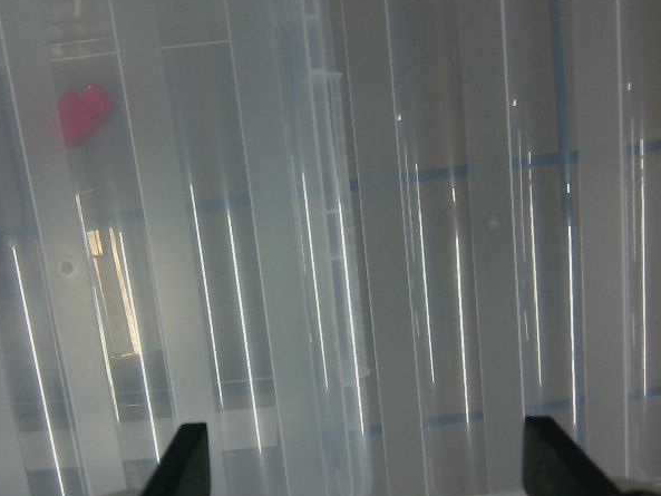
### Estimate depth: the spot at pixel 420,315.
about 49.2 centimeters

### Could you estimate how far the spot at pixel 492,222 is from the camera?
about 47.8 centimeters

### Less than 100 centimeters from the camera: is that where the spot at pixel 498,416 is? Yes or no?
yes

